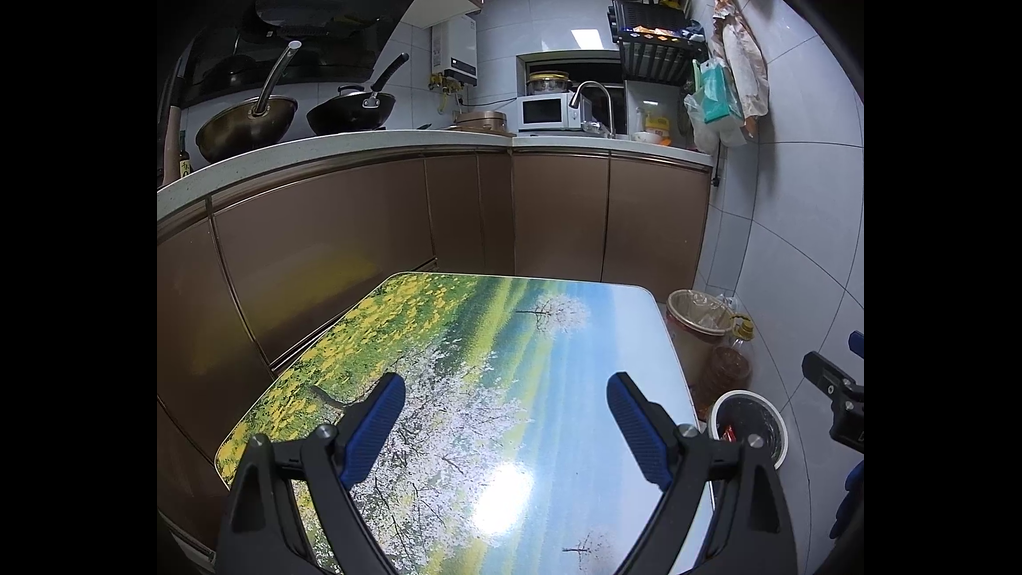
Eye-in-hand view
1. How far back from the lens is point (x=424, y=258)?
75.9 cm
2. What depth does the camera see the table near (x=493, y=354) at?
36.6 cm
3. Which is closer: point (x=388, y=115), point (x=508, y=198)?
Point (x=388, y=115)
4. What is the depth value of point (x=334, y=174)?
42.7 cm
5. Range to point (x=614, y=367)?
32.8 cm
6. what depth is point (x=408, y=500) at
18.3 cm
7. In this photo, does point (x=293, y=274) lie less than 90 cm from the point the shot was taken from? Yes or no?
Yes
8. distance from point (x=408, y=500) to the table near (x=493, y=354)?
22.3 cm
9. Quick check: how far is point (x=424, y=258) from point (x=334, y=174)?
37.3 cm
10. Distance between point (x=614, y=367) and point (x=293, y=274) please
56.3 cm
